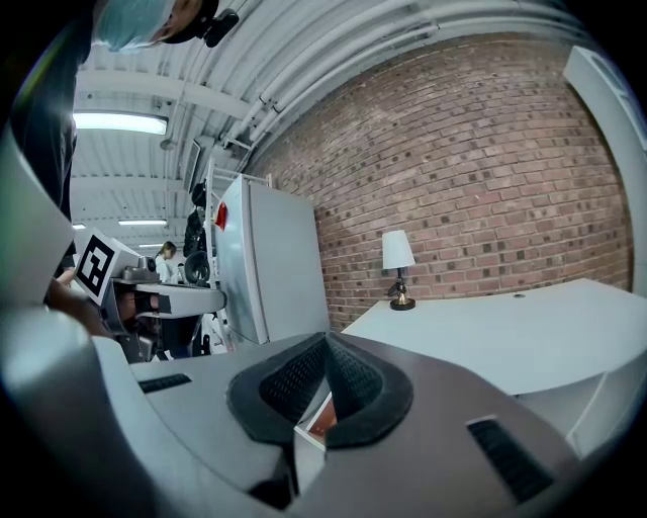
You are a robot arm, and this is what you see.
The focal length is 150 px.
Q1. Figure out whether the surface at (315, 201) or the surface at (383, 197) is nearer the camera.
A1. The surface at (383, 197)

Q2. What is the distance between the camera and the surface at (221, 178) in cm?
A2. 110.2 cm

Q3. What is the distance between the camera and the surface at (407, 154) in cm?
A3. 74.1 cm

